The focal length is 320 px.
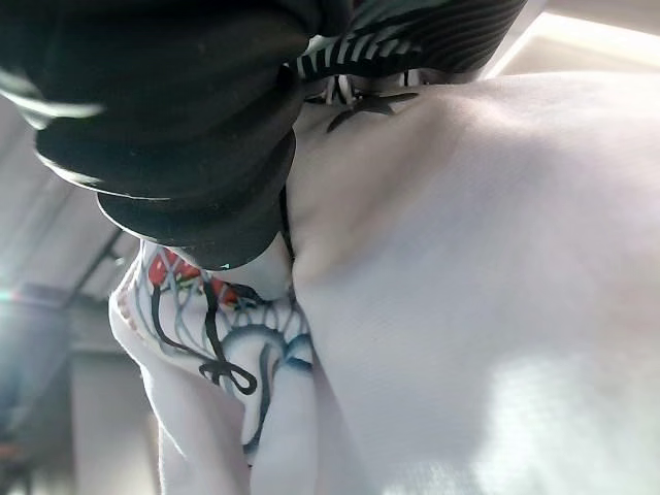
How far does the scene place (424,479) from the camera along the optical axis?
0.294 feet

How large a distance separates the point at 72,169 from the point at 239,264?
0.038 m

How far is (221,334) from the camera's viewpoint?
84 mm

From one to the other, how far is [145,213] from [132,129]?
0.020 metres

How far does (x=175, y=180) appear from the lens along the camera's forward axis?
6.7 centimetres

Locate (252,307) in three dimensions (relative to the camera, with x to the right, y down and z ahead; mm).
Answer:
(-16, 11, 80)

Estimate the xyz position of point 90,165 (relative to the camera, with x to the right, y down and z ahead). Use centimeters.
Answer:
(-4.3, -1.9, 6.2)

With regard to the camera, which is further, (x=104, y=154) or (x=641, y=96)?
(x=641, y=96)

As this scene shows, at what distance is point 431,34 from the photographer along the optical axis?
0.078m

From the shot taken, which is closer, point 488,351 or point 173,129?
point 173,129

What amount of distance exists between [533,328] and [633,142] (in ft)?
0.188

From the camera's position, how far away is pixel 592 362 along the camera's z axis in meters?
0.080

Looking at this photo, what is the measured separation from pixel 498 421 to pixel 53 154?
0.121m

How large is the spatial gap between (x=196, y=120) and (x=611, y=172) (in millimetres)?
103

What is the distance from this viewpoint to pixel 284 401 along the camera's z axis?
84 millimetres

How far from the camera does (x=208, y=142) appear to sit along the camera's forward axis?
65 millimetres

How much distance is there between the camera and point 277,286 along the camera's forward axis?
3.13 inches

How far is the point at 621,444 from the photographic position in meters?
0.074

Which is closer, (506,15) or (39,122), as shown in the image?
(39,122)

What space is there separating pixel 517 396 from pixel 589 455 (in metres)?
0.019

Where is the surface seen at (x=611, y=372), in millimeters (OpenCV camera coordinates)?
(70, 26, 77)
